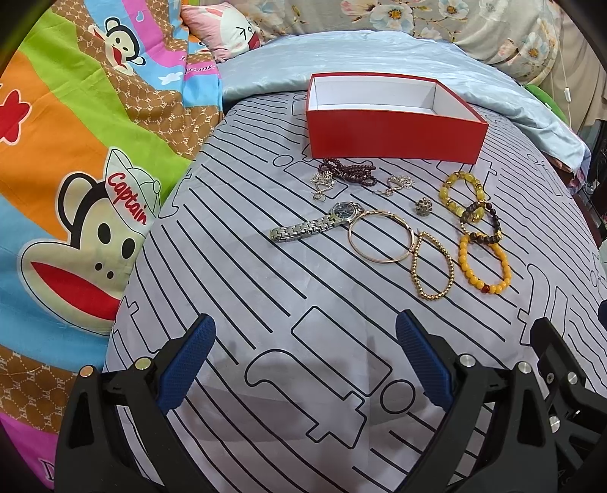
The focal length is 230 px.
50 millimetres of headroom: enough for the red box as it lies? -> No.
